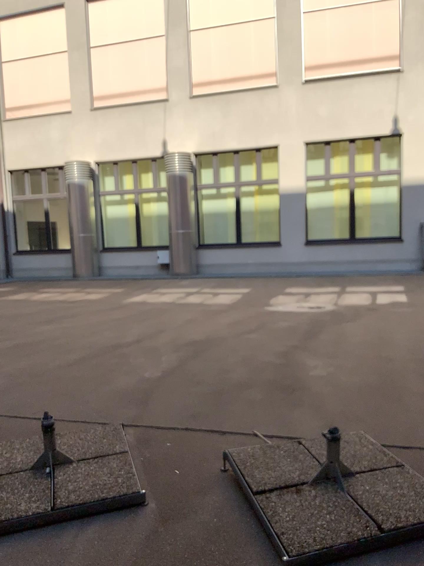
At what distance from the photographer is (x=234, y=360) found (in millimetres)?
4805

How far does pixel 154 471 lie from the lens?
2582 mm

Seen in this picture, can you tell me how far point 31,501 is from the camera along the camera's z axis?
7.40ft

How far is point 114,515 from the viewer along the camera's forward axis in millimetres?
2246

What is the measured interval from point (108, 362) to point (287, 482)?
9.51ft

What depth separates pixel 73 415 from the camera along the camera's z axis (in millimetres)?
3418

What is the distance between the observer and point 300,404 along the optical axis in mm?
3471

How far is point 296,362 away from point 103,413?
6.50 ft

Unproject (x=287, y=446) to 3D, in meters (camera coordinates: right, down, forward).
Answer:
(0.40, 0.90, 2.60)

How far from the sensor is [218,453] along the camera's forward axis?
2748mm

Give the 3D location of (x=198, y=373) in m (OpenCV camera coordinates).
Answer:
(-0.13, 0.85, 4.39)

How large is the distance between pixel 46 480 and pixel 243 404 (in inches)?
61.3

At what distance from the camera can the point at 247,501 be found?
2.26 metres

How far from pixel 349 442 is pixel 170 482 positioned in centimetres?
99

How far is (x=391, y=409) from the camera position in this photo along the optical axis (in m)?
3.34

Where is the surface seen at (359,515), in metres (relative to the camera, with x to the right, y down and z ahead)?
(0.63, 0.99, 2.03)
